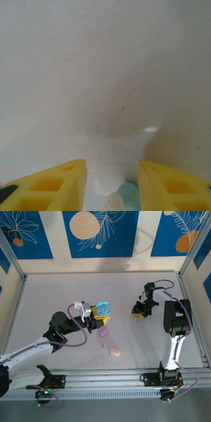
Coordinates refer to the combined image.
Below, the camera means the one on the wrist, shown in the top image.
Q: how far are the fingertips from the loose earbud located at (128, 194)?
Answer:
The loose earbud located at (128, 194) is 0.8 in away.
